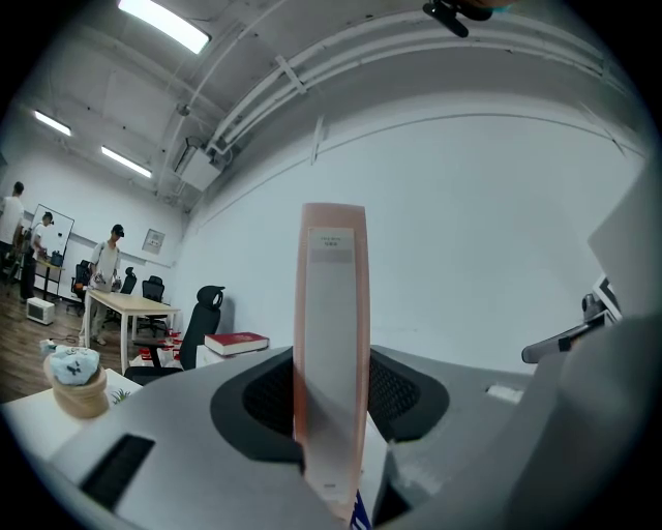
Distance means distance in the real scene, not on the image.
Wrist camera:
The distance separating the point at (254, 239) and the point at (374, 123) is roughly 1.15 m.
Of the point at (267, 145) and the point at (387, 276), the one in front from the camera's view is the point at (387, 276).
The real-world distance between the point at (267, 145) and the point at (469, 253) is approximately 2.42 m.
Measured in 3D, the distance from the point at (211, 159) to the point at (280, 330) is 2.55 m.
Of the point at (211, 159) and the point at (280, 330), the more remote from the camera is the point at (211, 159).
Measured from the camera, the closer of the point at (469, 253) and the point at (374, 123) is the point at (469, 253).
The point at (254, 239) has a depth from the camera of 1.07 m.
